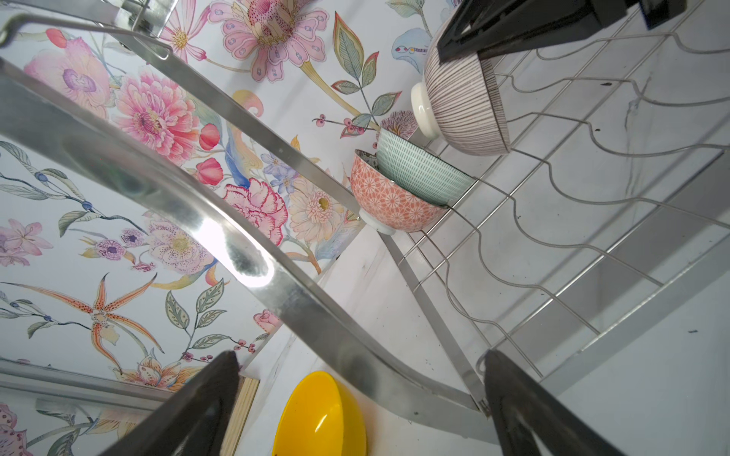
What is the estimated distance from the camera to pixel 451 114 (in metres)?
0.18

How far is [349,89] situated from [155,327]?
563 mm

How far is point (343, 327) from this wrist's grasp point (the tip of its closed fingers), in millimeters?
19

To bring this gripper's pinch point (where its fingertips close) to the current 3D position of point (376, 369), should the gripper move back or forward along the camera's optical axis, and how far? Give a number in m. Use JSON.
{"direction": "forward", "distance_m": 0.017}

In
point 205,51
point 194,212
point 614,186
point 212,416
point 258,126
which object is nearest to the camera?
point 212,416

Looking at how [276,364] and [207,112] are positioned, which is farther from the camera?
[276,364]

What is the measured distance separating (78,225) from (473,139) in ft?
1.87

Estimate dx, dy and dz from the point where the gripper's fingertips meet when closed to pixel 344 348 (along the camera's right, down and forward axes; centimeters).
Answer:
(-0.6, 0.0, 1.7)

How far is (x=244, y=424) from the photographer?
1.434ft

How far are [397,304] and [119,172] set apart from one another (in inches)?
11.07

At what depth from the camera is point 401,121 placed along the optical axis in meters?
0.46

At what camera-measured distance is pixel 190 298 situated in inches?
19.74

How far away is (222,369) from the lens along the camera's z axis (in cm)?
8.6

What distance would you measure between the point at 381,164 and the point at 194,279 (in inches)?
17.14

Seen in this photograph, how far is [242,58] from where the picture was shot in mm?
367

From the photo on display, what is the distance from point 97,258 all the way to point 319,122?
0.43 metres

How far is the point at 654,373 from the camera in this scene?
147mm

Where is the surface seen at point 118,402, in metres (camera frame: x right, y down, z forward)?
(-0.495, 0.344, 0.522)

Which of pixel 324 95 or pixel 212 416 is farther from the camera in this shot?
pixel 324 95

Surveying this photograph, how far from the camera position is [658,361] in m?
0.15

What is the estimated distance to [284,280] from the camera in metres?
0.11

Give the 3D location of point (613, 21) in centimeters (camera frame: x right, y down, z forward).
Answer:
(11.9, -8.9, 12.1)

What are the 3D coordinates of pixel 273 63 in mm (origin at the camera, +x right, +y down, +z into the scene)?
(-130, -219, 379)

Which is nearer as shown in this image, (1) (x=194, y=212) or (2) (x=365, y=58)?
(1) (x=194, y=212)

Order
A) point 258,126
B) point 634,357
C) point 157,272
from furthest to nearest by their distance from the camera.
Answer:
point 157,272, point 258,126, point 634,357

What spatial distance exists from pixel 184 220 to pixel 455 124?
17.6 cm

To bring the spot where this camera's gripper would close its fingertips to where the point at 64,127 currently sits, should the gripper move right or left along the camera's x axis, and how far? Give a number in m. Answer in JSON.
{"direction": "left", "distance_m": 0.103}
